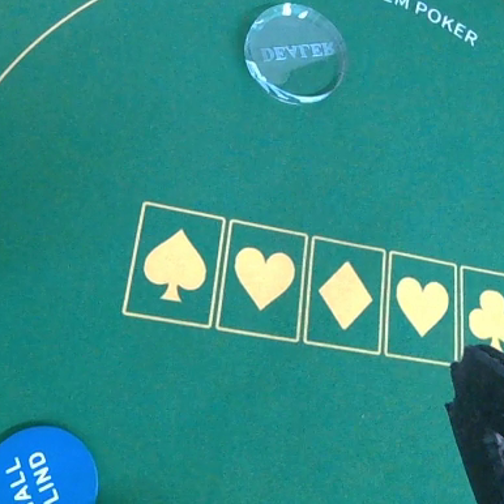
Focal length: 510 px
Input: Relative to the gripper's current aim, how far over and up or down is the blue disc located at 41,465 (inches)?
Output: 2.7 in left and 4.7 in down
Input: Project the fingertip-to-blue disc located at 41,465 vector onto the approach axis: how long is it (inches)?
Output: About 2.8 in
